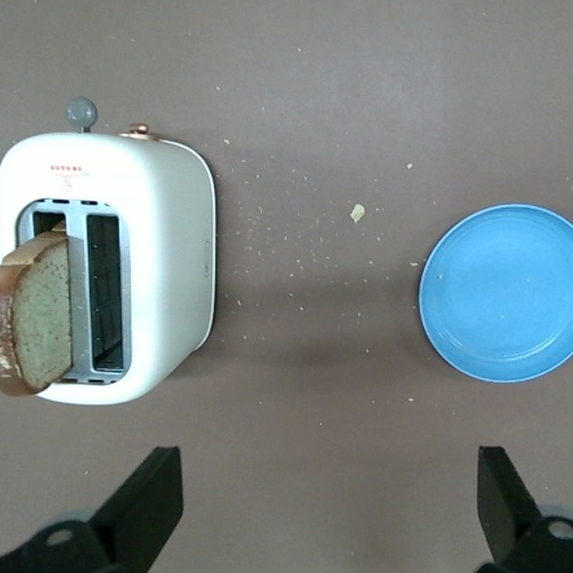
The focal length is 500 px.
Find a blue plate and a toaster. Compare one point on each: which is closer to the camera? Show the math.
Blue plate: pixel (510, 287), depth ≈ 56.1 cm
Toaster: pixel (132, 193), depth ≈ 38.4 cm
Depths: 38.4 < 56.1
Answer: toaster
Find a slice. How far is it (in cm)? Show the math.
Location: (26, 300)
Edge pixels: (23, 244), (28, 394)
Span in the image = √((28 - 23)² + (394 - 244)²) = 150 px
Actual span ≈ 10.7 cm
Depth = focal length · actual span / span in the image = 500 · 10.7 / 150 = 35.7 cm
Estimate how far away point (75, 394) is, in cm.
40.8
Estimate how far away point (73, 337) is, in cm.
40.5
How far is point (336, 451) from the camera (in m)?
0.600
